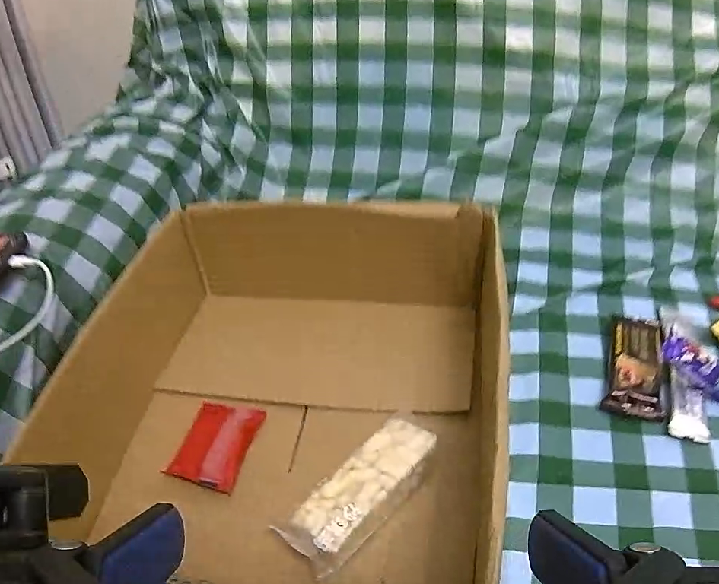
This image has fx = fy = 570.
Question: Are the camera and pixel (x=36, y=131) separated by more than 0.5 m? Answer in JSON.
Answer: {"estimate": true}

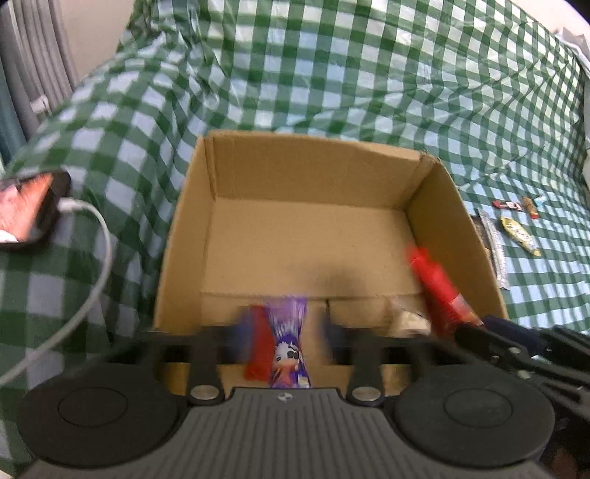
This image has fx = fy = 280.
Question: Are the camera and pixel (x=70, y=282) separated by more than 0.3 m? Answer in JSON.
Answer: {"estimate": false}

